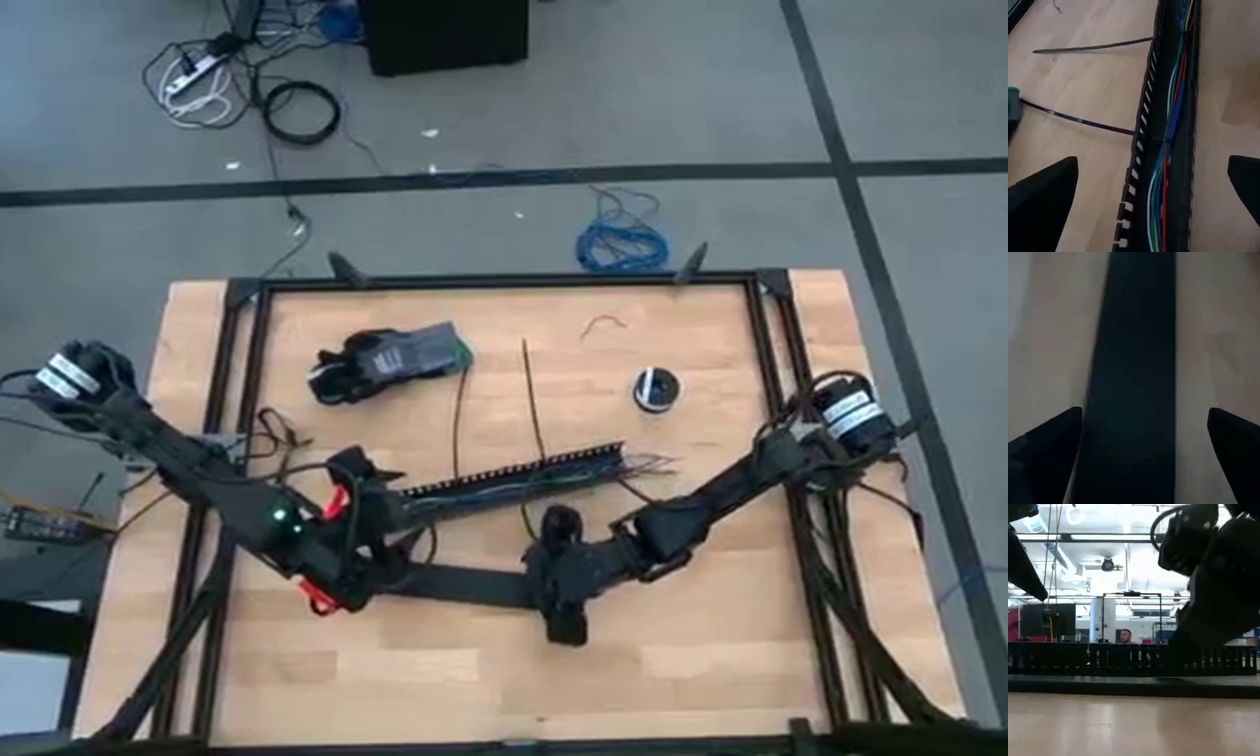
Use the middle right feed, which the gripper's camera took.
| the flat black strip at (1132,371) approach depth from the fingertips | 0.04 m |
